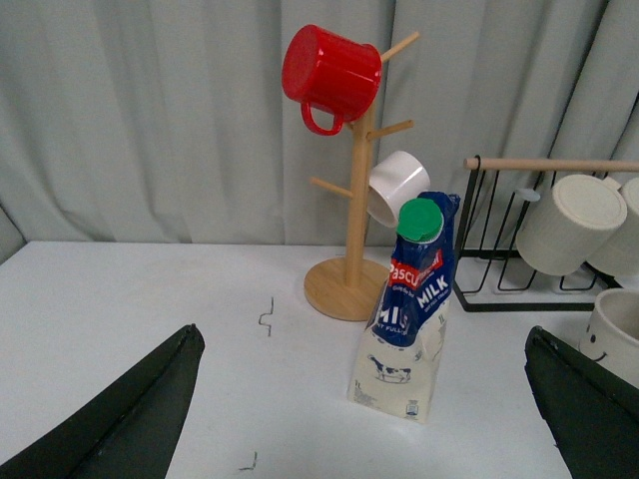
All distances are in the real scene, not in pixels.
distance from point (55, 379) to point (126, 215)? Round it. -> 10 in
Estimate how far from the lens point (610, 79) is. Round it. -> 19 in
Which of these is closer to the viewer: point (338, 453) or point (126, 215)? -> point (338, 453)
What distance separates point (55, 379) from the camera? Round it. -> 16 in
